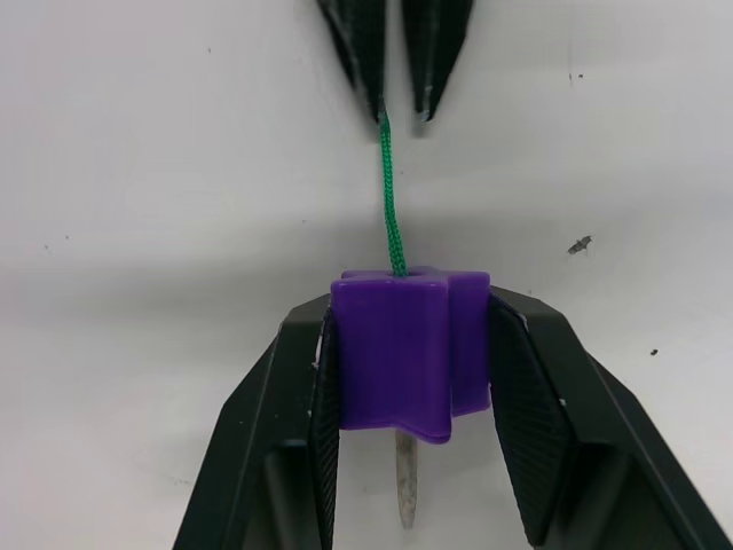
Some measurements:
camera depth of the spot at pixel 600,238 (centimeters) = 11.2
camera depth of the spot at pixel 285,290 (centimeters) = 10.2
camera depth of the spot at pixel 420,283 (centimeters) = 8.1
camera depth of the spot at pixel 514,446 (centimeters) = 7.9
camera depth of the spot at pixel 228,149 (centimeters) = 10.2
